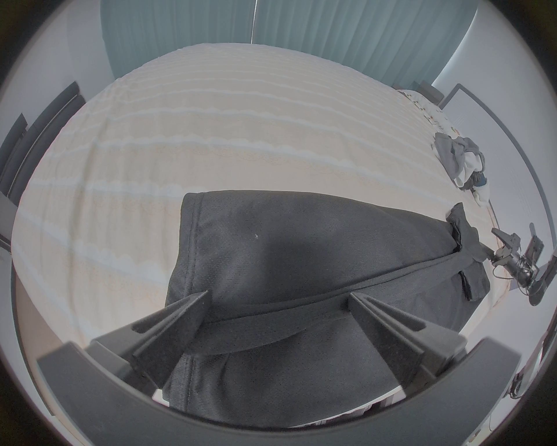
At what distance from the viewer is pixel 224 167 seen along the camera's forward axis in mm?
150

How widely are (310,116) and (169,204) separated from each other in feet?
0.829

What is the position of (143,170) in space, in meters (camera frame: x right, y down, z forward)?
(-0.154, -0.060, 0.131)

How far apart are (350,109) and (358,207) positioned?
0.304m

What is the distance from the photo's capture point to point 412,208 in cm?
18.7

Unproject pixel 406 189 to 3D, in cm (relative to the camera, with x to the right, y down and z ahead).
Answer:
(21.4, -5.6, 20.1)

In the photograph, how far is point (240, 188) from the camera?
14.4cm

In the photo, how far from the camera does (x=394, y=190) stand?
0.628 feet

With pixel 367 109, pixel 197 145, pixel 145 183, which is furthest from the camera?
pixel 367 109

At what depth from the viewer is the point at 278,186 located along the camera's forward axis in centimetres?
15.3

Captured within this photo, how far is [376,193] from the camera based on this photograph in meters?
0.179

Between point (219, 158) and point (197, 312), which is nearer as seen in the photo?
point (197, 312)

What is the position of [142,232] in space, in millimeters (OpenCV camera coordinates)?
(-125, 9, 109)

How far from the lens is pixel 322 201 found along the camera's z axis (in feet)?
0.429

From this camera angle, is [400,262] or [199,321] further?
[400,262]

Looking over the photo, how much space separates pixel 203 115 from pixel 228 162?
11.6cm

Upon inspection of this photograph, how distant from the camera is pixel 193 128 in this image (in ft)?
0.550

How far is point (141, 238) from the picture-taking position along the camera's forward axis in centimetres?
10.7

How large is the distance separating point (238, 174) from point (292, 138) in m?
0.097

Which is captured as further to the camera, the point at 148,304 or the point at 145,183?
the point at 145,183

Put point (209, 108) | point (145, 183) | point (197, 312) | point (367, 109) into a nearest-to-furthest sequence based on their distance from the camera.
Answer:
1. point (197, 312)
2. point (145, 183)
3. point (209, 108)
4. point (367, 109)

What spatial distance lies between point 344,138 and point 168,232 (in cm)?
27.0

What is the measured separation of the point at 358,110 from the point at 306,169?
29.6cm
